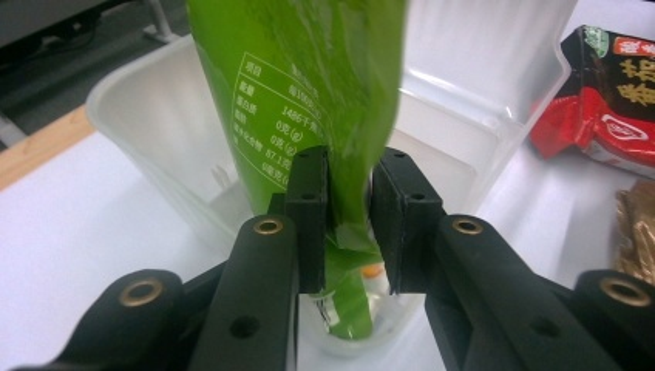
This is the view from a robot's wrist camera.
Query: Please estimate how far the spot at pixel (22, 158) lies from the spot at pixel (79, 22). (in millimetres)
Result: 1818
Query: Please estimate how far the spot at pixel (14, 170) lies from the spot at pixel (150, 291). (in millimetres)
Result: 278
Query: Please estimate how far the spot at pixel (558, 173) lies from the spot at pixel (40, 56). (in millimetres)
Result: 2096
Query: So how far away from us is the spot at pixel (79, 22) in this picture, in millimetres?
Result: 1601
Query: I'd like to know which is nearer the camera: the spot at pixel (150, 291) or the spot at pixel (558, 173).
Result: spot at pixel (150, 291)
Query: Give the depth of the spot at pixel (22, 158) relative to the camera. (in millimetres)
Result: 258
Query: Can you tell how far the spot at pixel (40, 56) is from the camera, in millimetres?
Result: 1561
